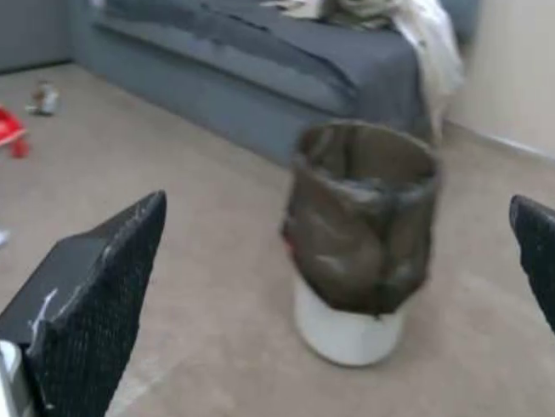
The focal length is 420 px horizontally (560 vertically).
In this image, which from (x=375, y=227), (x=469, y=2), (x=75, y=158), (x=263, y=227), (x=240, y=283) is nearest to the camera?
(x=375, y=227)

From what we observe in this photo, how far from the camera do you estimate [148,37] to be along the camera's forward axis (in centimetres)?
144.3

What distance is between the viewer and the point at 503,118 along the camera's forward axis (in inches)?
58.45

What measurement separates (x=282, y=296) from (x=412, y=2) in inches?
33.75

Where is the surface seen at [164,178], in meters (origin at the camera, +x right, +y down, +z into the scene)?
(-0.301, -0.060, 1.131)

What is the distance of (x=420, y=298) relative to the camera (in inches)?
32.26

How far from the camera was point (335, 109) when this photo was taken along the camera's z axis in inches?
40.61

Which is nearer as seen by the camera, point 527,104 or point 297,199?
point 297,199

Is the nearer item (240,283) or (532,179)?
(240,283)

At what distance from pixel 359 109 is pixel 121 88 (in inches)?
41.35

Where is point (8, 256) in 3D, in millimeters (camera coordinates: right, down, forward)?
(-526, 71, 830)

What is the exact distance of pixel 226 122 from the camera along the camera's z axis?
1331mm

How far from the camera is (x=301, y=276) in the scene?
65.9 cm

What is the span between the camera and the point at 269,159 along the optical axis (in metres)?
1.253

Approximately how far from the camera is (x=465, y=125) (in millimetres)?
1573

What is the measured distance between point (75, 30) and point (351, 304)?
166.1cm

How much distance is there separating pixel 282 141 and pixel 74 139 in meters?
0.633

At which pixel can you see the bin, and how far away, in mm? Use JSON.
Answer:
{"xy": [361, 237], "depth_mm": 570}
